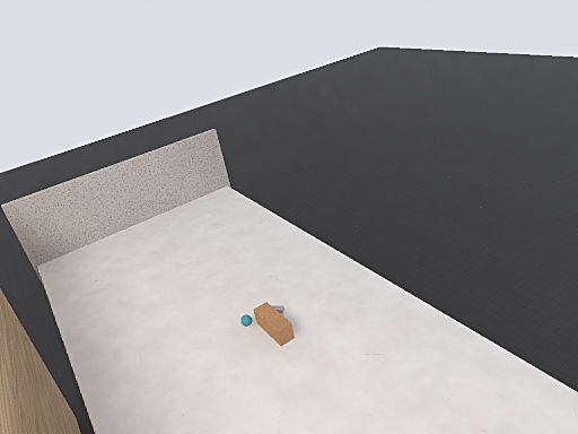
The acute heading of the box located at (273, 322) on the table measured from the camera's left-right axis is 56 deg.
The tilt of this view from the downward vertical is 62 deg.
